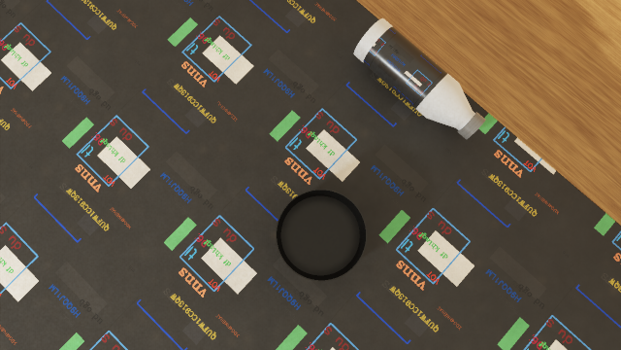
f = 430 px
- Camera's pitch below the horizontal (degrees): 81
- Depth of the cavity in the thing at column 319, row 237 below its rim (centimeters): 5
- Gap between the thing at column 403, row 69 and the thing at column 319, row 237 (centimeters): 13
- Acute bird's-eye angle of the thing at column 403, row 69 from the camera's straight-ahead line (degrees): 45
